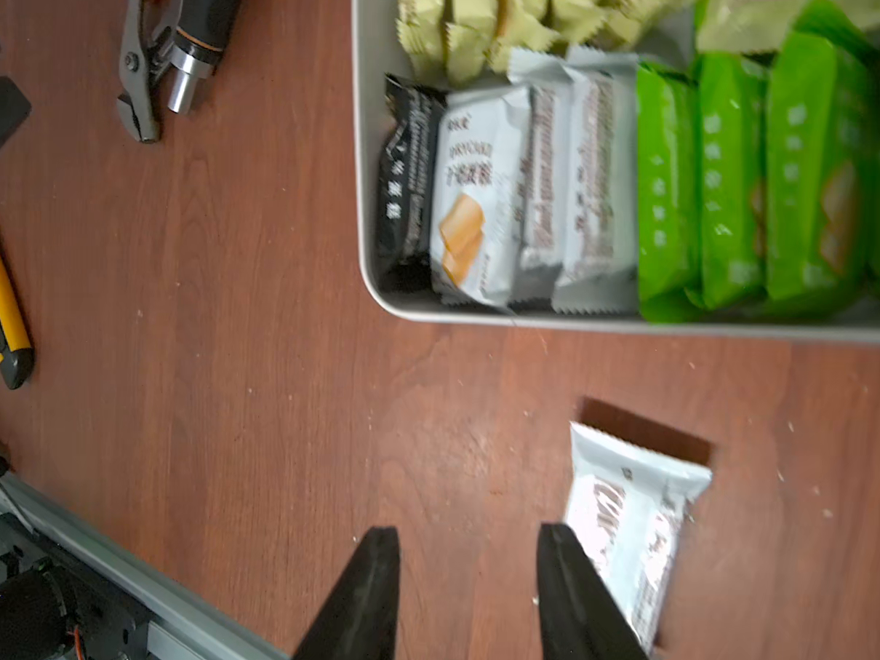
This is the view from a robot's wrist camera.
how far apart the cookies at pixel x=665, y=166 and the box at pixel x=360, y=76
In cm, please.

Approximately 11.9 cm.

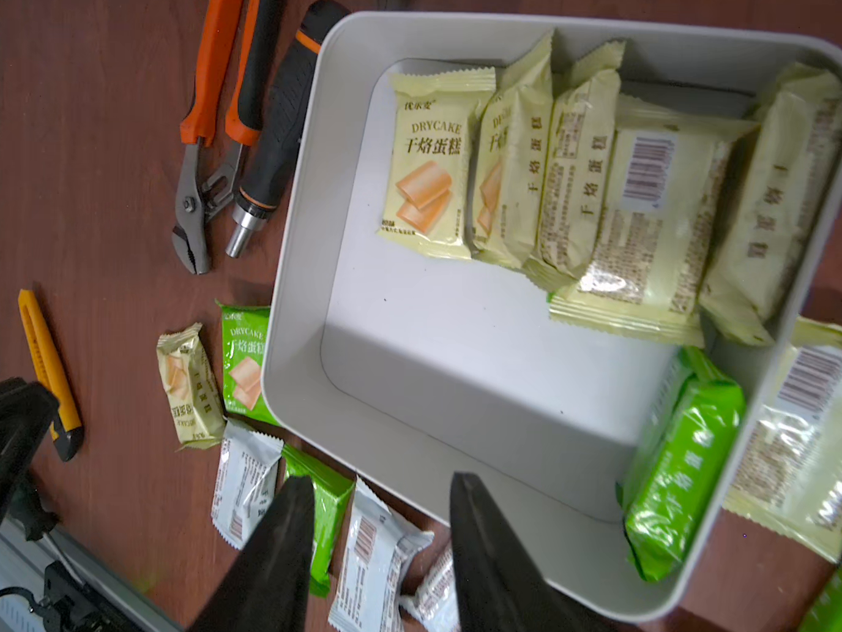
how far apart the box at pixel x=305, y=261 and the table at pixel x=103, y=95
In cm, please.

Approximately 28.3 cm.

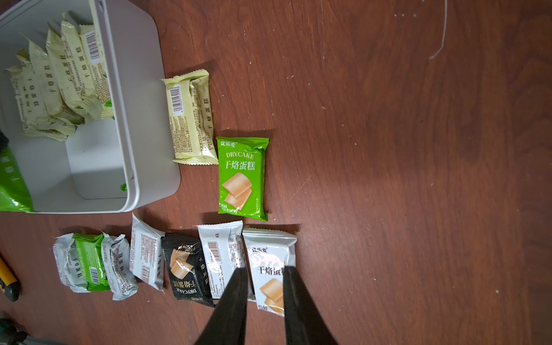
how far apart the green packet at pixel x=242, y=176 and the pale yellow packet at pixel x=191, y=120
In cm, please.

Approximately 6.8 cm.

